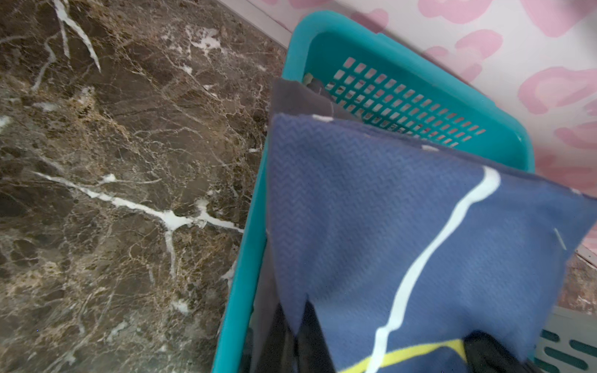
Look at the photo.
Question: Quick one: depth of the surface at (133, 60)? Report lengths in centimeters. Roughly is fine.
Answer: Approximately 21 centimeters

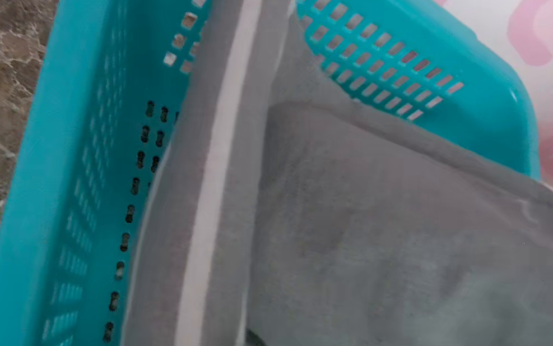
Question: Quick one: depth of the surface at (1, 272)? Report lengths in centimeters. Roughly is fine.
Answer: Approximately 8 centimeters

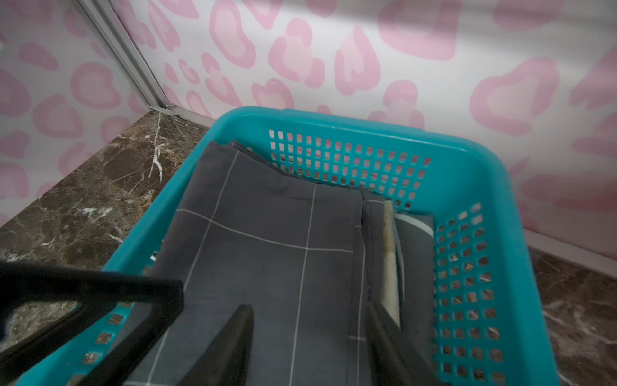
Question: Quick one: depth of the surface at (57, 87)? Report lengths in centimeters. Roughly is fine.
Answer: Approximately 34 centimeters

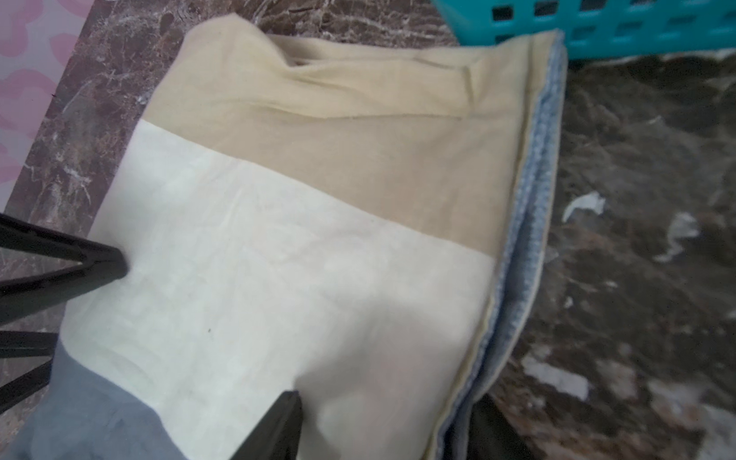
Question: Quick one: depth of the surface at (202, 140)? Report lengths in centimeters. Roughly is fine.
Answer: Approximately 14 centimeters

